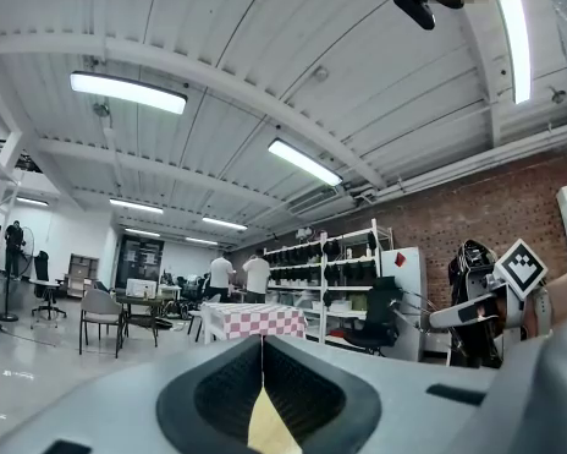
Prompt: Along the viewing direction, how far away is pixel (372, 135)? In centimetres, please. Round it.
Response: 231 centimetres.

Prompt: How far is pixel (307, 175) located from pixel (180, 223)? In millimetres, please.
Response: 3675 millimetres.

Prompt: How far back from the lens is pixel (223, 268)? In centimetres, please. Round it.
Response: 318 centimetres.

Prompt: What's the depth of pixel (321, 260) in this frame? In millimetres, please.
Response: 3247 millimetres.

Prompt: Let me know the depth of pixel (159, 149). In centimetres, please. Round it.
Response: 243 centimetres.

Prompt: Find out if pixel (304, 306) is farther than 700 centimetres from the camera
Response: Nope.

